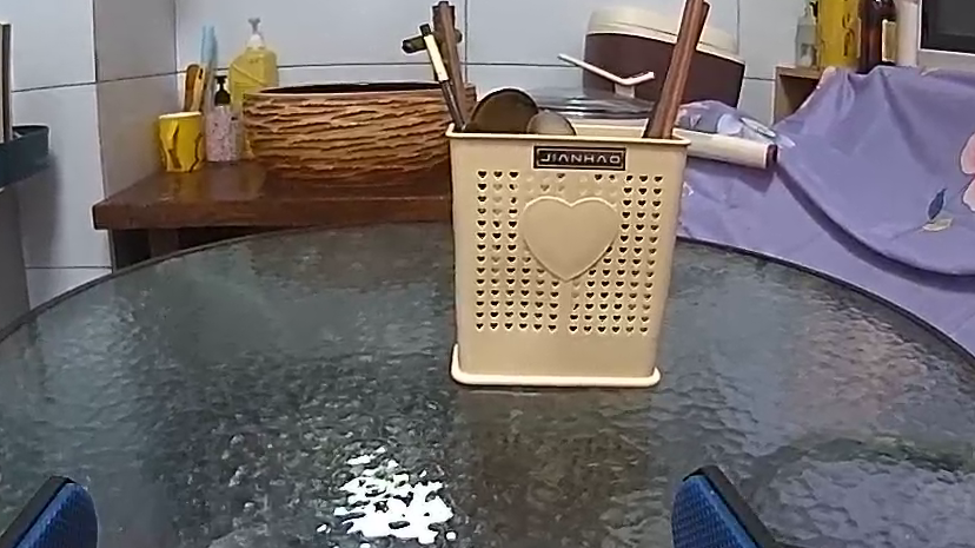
Question: How wide must the gripper open to fit around the cream perforated utensil holder?
Answer: About 13.1 centimeters

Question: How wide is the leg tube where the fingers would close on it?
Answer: There isn't a leg tube in this view.

